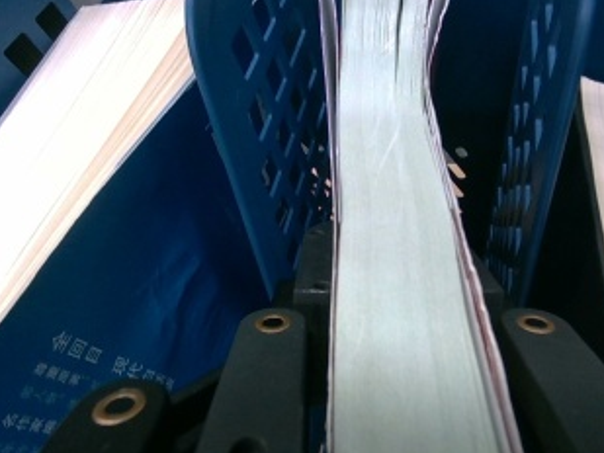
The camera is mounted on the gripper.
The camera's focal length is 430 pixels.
Check: the spot at pixel 235,90 nearer than 90 mm to camera? Answer yes or no. no
Which is the far one, the spot at pixel 116,393 or the spot at pixel 515,34? the spot at pixel 515,34
Measure how far the spot at pixel 235,90 and the spot at pixel 560,233 are from each other. about 107 mm
Please report the distance between the lens and the spot at pixel 560,233. about 125 mm
Depth to the spot at pixel 198,211, please. about 153 mm
Let me check the distance from the spot at pixel 515,34 to the spot at pixel 116,393. about 174 mm
